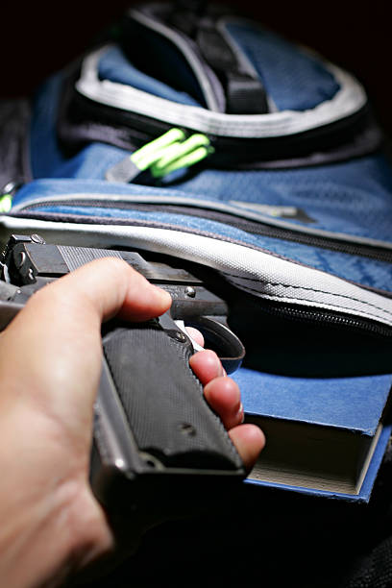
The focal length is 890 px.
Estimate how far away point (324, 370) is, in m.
0.61
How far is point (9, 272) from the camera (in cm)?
52.6
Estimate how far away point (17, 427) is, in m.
0.45
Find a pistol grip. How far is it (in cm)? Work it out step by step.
Pixel: (163, 406)
Edges: (119, 326), (204, 476)
Size in the image = sqrt((204 - 119)^2 + (476 - 326)^2) = 172 px
Real size: about 9.0 cm
Depth = focal length * real size / size in the image = 890 * 9.0 / 172 = 46.6 cm
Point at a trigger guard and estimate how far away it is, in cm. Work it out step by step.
Pixel: (219, 340)
Edges: (176, 320), (241, 361)
Size in the image = sqrt((241 - 176)^2 + (361 - 320)^2) = 77 px
Real size: about 5.1 cm
Depth = focal length * real size / size in the image = 890 * 5.1 / 77 = 58.9 cm
